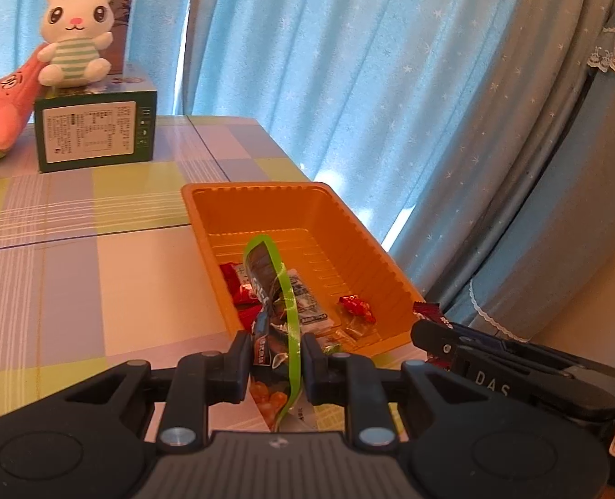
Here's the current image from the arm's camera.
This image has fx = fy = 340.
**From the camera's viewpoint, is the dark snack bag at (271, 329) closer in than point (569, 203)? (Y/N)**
Y

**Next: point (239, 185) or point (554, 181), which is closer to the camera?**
point (239, 185)

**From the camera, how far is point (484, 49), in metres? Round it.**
0.76

